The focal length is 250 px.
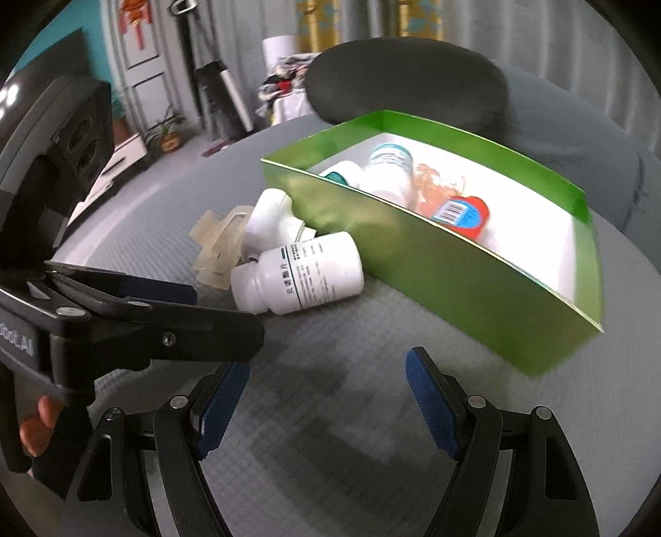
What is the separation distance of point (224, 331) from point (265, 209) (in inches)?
5.21

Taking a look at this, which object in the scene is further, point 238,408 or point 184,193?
point 184,193

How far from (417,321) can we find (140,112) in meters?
2.468

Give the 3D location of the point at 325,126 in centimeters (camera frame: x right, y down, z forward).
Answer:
(-0.6, -29.4, 41.7)

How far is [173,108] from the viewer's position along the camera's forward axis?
1564 millimetres

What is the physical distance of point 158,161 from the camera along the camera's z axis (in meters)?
1.619

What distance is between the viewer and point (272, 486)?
0.105 meters

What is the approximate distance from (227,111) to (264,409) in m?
1.379

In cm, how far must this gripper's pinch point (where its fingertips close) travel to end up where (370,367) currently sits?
3.6

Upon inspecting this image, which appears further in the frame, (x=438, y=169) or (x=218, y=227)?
(x=438, y=169)

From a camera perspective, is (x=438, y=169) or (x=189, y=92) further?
(x=189, y=92)

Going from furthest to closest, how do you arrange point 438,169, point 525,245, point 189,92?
point 189,92, point 438,169, point 525,245

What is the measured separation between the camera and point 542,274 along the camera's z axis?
0.179m

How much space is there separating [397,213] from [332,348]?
9.2 centimetres

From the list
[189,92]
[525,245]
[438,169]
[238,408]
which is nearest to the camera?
[238,408]

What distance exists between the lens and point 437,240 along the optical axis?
12.8 centimetres

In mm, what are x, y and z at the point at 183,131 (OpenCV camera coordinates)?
(-1305, -1369, 1731)

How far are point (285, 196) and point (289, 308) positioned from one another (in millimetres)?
92

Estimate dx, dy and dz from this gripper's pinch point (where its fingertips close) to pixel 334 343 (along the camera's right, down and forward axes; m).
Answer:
(0.003, 0.003, 0.032)

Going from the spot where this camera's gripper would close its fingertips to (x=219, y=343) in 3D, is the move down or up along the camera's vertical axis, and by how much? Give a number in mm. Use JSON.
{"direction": "up", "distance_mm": 17}

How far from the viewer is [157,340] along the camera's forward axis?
0.057m

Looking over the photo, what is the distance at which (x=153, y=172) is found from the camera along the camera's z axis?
1.496 m

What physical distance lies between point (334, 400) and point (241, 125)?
142.1 cm

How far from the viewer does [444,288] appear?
0.484 feet

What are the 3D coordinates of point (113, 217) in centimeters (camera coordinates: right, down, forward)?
(-142.0, -43.6, 120.3)

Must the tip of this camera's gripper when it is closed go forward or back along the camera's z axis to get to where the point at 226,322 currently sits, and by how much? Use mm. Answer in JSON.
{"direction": "back", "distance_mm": 52}

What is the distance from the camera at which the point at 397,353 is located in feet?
0.505
